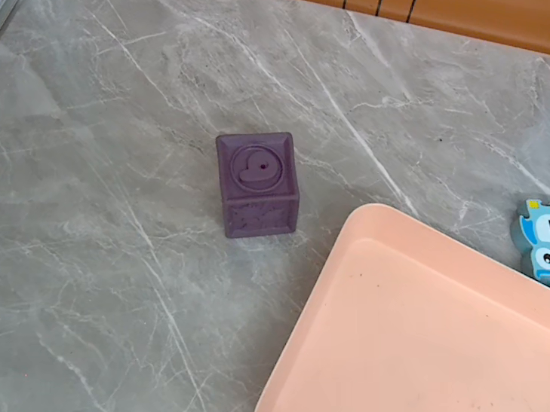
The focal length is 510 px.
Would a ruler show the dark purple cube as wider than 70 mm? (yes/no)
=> no
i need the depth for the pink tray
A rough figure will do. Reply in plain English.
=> The camera is 363 mm from the pink tray.
